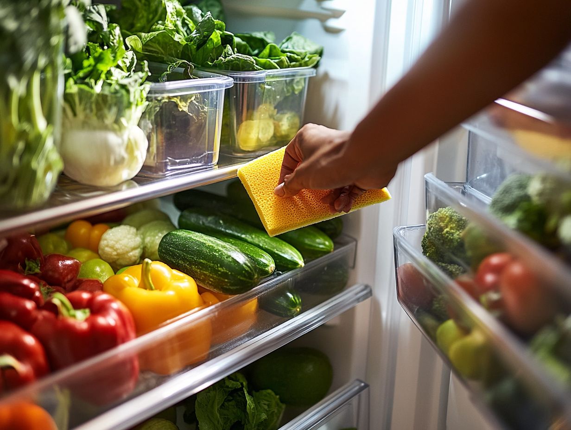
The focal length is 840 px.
Lengthwise, the yellow sponge at (290, 206) comes in at around 17 cm.
The 3D distance between the red bell pepper at (90, 339) and the clear plastic container at (263, 110) comes to 37 cm.
In this image, the depth of the yellow sponge at (290, 206) is roughly 96 cm.
The scene depth at the clear plastic container at (263, 110) is 103 cm.
Comparing the red bell pepper at (90, 339) and the zucchini at (241, 233), the more distant object is the zucchini.
Edge to edge, the red bell pepper at (90, 339) spans 9 cm.
